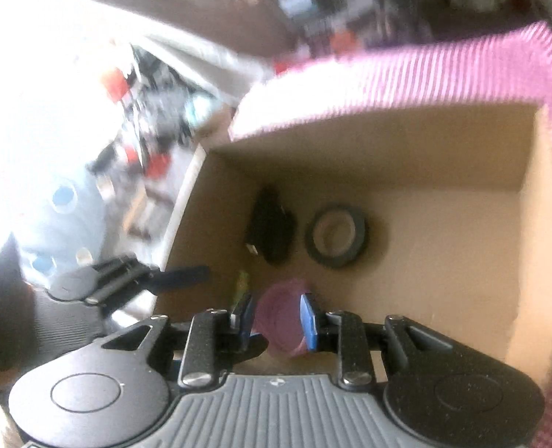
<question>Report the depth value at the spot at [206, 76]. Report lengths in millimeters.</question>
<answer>The spot at [206, 76] sits about 1101mm away.</answer>
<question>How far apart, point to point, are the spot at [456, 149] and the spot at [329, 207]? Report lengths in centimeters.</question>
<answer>They're about 13.9cm apart.</answer>
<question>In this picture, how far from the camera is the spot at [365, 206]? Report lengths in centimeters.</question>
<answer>About 25.9cm.</answer>
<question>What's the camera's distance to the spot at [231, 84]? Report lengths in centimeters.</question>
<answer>Maybe 116.0cm.</answer>
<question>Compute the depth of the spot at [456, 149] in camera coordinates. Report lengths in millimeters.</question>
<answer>Approximately 162mm.</answer>
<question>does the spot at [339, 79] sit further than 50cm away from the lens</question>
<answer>no</answer>
